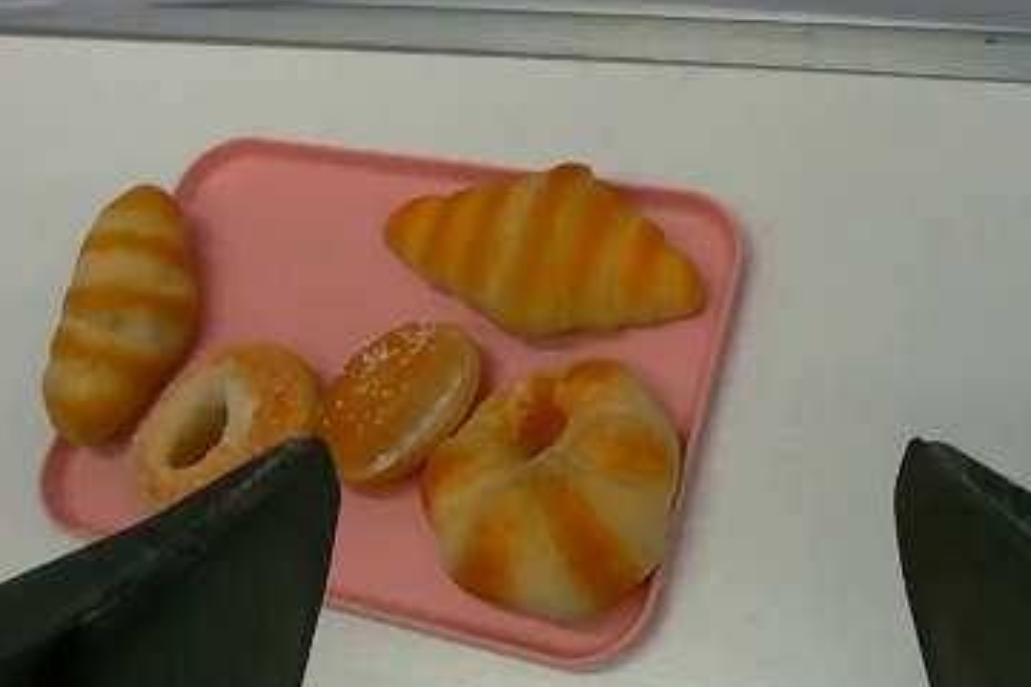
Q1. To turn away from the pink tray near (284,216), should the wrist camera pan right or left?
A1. Right.

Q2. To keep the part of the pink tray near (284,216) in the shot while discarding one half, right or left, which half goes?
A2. Right.

